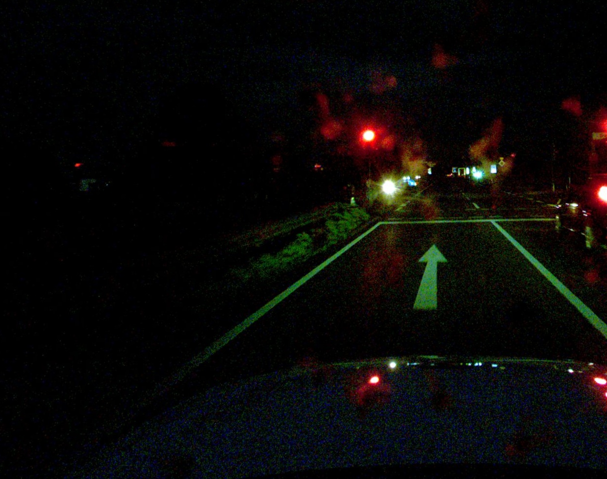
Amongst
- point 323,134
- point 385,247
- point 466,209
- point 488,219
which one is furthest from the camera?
point 323,134

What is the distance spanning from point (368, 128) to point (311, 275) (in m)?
14.6

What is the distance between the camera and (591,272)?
21.0 ft

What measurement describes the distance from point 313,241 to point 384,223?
18.7 ft

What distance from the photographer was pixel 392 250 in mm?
9557

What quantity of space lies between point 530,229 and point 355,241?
4.70m

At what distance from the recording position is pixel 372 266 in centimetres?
788

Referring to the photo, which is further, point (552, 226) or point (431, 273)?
point (552, 226)

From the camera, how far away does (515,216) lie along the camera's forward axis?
15.2m

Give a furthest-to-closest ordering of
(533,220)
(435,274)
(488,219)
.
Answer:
(488,219)
(533,220)
(435,274)

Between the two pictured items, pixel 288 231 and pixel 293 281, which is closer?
pixel 293 281

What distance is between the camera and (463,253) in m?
8.52

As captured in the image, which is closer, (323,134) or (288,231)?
(288,231)

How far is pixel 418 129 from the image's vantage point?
4344cm

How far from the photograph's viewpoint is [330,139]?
46.8 metres

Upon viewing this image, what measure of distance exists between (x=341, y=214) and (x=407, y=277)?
5.92 meters

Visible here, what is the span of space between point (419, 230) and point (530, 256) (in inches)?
186

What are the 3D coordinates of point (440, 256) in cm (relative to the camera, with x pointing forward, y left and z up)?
(843, -240, -35)

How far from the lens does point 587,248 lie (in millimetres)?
8015

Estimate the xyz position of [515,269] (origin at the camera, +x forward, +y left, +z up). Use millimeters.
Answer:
(6878, -3171, -513)

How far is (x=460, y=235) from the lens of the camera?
438 inches

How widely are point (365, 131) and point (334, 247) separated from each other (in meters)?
11.7

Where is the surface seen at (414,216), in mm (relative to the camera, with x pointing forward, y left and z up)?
(16640, -3815, 734)
